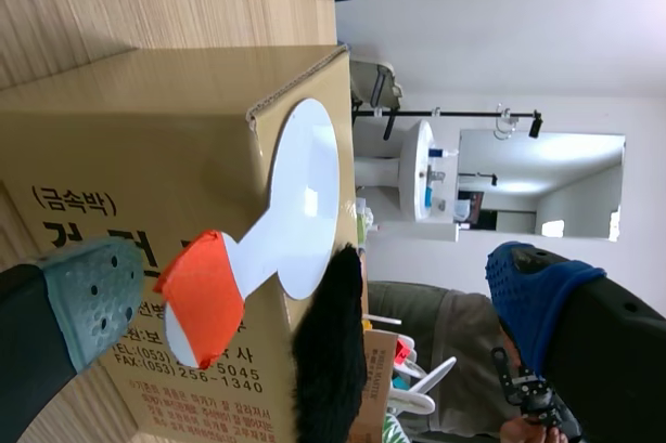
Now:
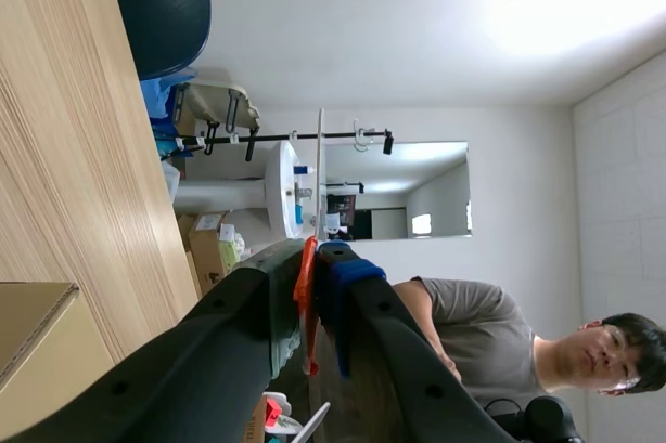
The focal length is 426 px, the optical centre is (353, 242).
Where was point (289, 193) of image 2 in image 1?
[421, 174]
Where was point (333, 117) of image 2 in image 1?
[475, 101]
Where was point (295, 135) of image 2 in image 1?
[438, 112]
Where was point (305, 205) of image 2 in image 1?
[436, 188]
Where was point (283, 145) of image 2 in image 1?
[422, 125]
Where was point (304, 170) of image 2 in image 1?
[439, 153]
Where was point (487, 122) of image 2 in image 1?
[653, 115]
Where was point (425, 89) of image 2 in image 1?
[583, 74]
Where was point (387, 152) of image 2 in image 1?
[534, 135]
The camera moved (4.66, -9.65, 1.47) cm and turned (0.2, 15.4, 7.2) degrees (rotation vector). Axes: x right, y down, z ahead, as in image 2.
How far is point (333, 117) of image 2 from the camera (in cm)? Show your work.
In image 1: (475, 101)
Lens distortion: small
Without the rotation = (475, 101) rotated by (-0.2, -15.4, -7.2) degrees = (340, 101)
Parallax in y = 101 − 117 = -16 px
Pixels from centre = 101 − 242 = -141 px
Depth = (focal length × move down − pixels from centre × move ahead) / parallax = (426 × (-9.65) − (-141) × 1.47) / (-16) = (-4110.9 − (-207.27)) / (-16) = -3903.63 / (-16) = 244.0 cm
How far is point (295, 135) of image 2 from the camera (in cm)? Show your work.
In image 1: (438, 112)
Lens distortion: small
Without the rotation = (438, 112) rotated by (-0.2, -15.4, -7.2) degrees = (306, 113)
Parallax in y = 113 − 135 = -22 px
Pixels from centre = 113 − 242 = -129 px
Depth = (focal length × move down − pixels from centre × move ahead) / parallax = (426 × (-9.65) − (-129) × 1.47) / (-22) = (-4110.9 − (-189.63)) / (-22) = -3921.27 / (-22) = 178.2 cm
